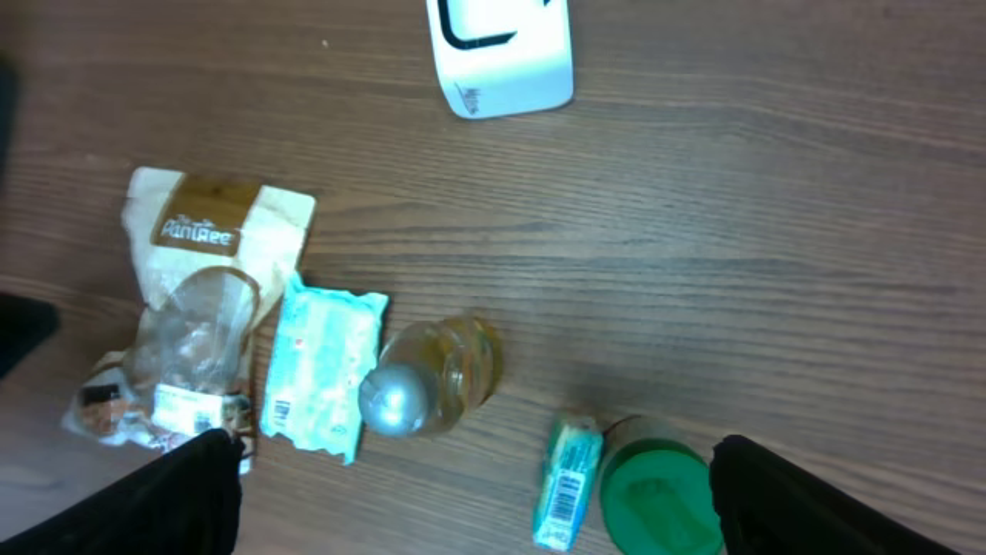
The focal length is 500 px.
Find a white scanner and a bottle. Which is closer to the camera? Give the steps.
White scanner: at (501, 39), depth ~ 31.5 cm
Bottle: at (429, 384), depth ~ 22.0 cm
Comparison: 22.0 < 31.5
Closer to the camera: bottle
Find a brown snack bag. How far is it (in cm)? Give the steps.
Position in the image: (217, 230)
Endpoints: (154, 446), (223, 179)
Size in pixels = sqrt((223 - 154)**2 + (446 - 179)**2) = 276 px
Real size ~ 21.3 cm
Distance = focal length * real size / size in pixels = 500 * 21.3 / 276 = 38.6 cm
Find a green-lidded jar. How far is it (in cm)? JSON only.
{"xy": [655, 494], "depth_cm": 26.5}
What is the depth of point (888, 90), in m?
0.333
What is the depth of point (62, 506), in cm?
42.7
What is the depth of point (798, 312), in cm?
33.4
